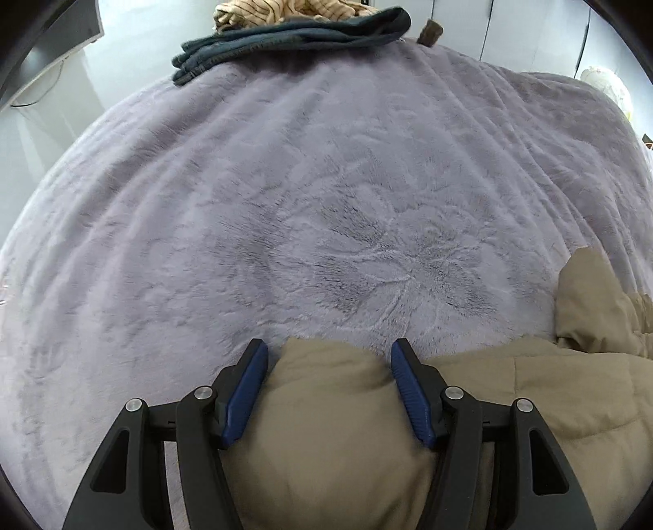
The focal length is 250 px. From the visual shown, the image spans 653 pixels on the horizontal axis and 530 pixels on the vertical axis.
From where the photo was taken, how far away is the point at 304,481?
0.235 ft

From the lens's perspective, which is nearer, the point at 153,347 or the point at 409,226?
the point at 153,347

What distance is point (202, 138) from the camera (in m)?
0.207

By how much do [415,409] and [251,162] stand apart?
0.642ft

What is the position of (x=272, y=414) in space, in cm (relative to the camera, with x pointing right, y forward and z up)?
(-2.3, 9.2, -5.6)

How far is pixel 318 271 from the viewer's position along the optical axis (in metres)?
0.133

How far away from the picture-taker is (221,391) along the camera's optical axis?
0.076m

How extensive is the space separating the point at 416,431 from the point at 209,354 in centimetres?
9.7

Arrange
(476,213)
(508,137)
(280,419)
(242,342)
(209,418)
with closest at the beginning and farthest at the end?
(209,418), (280,419), (242,342), (476,213), (508,137)

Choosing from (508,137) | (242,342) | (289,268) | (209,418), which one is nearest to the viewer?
(209,418)

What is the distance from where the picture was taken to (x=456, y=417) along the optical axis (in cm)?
6.2

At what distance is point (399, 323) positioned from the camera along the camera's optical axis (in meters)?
0.122

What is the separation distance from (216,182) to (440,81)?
369 mm

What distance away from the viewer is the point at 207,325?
116mm

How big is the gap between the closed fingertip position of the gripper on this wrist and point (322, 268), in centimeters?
4.0

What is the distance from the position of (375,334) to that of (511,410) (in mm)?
73

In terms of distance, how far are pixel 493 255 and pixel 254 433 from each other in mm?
175

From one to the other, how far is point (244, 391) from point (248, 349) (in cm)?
2.4

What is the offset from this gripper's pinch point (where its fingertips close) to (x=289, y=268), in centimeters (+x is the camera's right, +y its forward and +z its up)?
(-2.1, 0.3, 4.1)

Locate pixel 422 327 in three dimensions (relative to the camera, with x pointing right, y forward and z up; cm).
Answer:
(4.8, 12.1, -2.5)

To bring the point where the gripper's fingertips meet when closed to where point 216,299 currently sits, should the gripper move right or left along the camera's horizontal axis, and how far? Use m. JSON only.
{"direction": "left", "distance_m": 0.059}

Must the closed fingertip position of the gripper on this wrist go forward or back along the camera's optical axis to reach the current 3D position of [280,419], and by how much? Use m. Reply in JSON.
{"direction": "back", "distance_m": 0.040}

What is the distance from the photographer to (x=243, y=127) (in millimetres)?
212

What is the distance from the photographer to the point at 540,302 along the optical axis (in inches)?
5.24

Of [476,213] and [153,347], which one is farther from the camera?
[476,213]

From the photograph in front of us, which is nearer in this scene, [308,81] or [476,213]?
[476,213]

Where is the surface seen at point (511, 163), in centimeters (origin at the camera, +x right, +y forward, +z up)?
(21.3, 21.5, 13.5)
